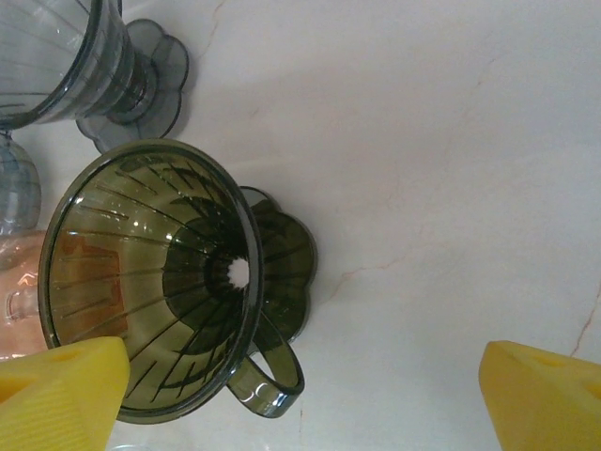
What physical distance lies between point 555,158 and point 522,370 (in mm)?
129

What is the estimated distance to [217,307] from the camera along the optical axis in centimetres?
19.5

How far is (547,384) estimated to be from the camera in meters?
0.070

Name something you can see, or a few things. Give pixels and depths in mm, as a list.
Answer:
- olive-green dripper (149, 283): 183 mm

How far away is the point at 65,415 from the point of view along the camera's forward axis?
71mm

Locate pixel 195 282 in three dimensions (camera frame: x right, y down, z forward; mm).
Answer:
(-56, 31, 201)

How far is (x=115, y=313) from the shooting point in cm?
16.8

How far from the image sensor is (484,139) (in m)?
0.178

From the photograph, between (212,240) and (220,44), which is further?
(220,44)

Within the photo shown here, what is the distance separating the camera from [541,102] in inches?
6.73

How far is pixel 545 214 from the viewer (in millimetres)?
166

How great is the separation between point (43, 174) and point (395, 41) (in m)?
0.270

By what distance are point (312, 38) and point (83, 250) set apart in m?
0.168

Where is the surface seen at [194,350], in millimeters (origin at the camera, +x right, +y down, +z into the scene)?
(-46, 55, 162)

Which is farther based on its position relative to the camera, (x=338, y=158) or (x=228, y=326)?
(x=338, y=158)

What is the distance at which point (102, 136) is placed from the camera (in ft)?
0.840

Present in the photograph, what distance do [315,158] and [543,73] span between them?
0.383 feet

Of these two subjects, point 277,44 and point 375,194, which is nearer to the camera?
point 375,194
